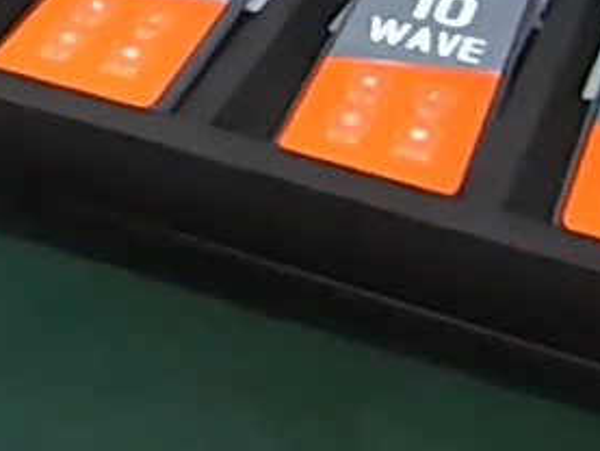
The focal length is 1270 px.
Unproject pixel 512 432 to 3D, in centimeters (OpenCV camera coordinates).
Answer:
(8.0, 7.8, 48.3)

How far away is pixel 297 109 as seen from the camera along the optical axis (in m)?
0.508

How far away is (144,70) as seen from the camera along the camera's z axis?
0.527 m

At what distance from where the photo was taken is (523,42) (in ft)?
1.789

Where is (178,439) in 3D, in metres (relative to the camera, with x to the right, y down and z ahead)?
(-0.043, 0.077, 0.477)

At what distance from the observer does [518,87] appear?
20.44 inches

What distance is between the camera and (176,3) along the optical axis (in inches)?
22.02

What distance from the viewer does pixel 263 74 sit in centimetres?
51.9

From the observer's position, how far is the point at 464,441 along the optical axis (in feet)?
1.575

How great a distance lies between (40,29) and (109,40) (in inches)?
1.17

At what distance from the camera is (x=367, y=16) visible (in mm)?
557

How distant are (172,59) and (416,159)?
117mm

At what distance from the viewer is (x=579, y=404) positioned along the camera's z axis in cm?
48.7

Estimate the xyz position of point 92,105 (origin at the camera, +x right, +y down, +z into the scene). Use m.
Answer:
(-0.080, -0.047, 0.497)
